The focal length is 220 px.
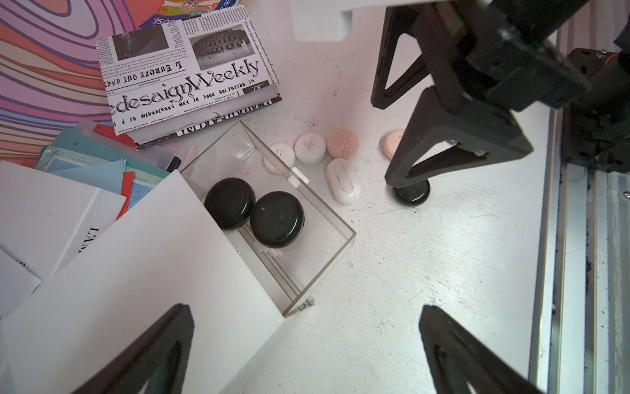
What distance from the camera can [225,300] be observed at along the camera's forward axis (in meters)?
0.152

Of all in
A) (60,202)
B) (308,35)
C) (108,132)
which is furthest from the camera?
(108,132)

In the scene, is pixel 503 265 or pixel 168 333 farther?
pixel 503 265

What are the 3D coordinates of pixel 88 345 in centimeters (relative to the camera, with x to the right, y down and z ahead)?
(-15.8, 10.0, 15.3)

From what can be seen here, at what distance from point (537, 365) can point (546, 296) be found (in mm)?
68

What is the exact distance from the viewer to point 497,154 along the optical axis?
128 mm

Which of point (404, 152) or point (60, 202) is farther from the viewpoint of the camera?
point (60, 202)

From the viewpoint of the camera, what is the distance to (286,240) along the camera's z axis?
19.1 cm

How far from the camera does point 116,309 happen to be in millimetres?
159

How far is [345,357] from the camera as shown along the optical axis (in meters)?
0.251

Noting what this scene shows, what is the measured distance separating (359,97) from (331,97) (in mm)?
48

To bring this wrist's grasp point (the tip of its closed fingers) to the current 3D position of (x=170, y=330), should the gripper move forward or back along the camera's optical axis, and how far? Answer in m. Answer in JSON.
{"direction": "back", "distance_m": 0.019}

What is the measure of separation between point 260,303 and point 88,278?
5.55 inches

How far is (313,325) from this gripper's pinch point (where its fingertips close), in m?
0.198

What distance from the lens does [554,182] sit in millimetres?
289

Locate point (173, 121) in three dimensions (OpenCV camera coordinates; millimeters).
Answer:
(-224, -105, 347)

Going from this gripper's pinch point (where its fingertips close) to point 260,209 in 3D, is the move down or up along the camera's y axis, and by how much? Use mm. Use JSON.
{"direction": "up", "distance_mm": 36}

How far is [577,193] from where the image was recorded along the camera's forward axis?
281 millimetres

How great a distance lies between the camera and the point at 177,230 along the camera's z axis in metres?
0.176

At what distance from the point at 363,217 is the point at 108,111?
529mm

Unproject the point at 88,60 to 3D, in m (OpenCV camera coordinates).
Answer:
(-0.409, -0.224, 0.395)

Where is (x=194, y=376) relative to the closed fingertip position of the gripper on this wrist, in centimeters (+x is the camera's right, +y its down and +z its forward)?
(-7.6, 5.7, 4.2)

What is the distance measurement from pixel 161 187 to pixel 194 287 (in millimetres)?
89

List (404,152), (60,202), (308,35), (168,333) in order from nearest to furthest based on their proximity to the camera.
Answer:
(168,333) → (308,35) → (404,152) → (60,202)

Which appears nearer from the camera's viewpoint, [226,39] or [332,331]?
[332,331]

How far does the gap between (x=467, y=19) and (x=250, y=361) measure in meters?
0.215

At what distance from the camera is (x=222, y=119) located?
0.382m
